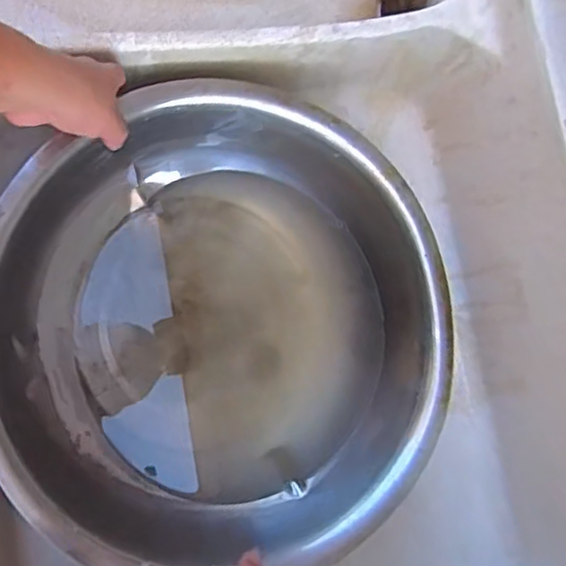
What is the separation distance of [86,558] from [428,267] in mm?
377

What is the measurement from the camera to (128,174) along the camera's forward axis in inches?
23.33

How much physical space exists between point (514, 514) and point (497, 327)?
182mm

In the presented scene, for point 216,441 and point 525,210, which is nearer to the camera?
point 525,210

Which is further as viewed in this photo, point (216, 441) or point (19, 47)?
point (216, 441)

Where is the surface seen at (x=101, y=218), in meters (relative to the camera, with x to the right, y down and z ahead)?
(-0.176, -0.062, 0.602)

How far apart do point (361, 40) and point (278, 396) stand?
1.142 feet

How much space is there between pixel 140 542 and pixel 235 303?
0.789ft

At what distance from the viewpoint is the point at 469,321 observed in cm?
68.8

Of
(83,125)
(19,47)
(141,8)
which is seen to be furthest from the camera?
(141,8)

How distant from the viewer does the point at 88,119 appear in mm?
416

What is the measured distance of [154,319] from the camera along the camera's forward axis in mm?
641

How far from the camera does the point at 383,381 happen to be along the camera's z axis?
0.66 meters

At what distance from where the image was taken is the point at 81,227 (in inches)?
23.01

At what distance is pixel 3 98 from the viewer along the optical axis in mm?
355

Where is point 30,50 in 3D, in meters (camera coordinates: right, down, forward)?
(-0.150, -0.138, 0.354)

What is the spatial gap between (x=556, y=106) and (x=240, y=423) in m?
0.39

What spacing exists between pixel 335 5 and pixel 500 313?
1.092ft

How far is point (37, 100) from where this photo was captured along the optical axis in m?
0.38

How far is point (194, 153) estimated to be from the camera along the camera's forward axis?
588mm

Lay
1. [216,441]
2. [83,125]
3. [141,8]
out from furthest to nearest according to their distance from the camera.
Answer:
1. [216,441]
2. [141,8]
3. [83,125]

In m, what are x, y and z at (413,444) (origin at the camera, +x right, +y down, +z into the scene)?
(0.106, 0.135, 0.593)

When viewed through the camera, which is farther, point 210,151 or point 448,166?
point 448,166
